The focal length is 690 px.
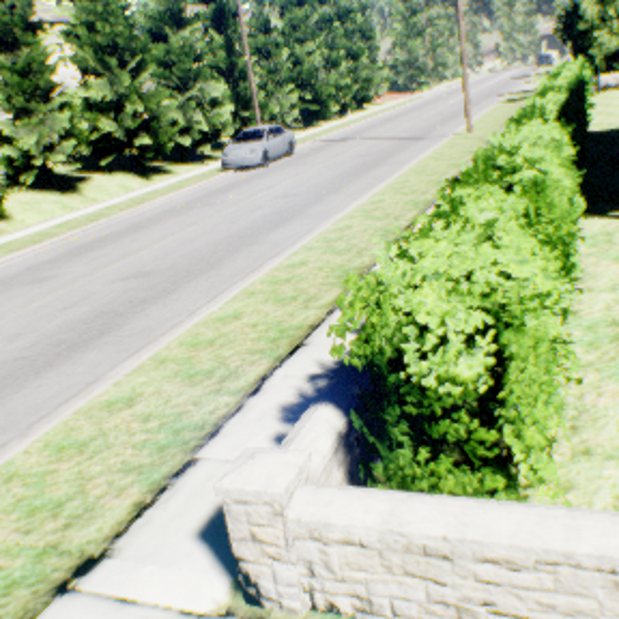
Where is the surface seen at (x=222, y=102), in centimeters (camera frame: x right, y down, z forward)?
(-465, -1084, 3555)

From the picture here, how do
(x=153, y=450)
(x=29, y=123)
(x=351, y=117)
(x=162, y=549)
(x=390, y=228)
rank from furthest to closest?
(x=351, y=117) > (x=29, y=123) > (x=390, y=228) > (x=153, y=450) > (x=162, y=549)

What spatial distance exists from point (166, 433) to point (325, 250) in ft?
22.5

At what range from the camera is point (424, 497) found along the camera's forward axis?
3.82 meters

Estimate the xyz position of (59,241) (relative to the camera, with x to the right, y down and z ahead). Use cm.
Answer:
(-737, -199, 1966)

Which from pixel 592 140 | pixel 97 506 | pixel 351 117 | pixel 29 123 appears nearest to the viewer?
pixel 97 506

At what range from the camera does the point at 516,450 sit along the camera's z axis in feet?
14.1

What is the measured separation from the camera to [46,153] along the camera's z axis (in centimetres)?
2476

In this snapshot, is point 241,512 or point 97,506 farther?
point 97,506

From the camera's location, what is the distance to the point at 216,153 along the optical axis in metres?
40.2

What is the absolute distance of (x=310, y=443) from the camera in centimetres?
460

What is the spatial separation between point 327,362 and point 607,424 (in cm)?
298

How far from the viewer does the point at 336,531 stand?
12.6 ft

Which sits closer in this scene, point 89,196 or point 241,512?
point 241,512

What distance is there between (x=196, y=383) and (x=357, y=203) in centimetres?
1033

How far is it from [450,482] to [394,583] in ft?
2.49

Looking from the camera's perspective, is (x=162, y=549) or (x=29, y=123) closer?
(x=162, y=549)

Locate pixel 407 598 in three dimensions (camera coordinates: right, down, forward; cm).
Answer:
(53, 160, 387)

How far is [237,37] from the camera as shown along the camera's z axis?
127 feet

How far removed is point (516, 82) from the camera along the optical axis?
2538 inches

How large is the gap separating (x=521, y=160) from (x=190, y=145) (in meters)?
27.7

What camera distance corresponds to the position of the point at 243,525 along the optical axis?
13.3 ft

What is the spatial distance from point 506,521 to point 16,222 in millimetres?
22970
